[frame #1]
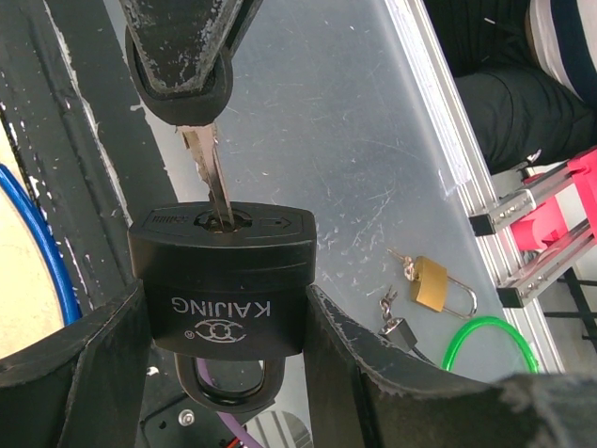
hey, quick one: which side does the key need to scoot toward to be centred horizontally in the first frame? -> right
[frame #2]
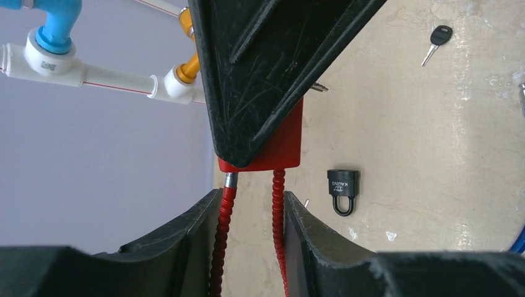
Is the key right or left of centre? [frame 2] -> right
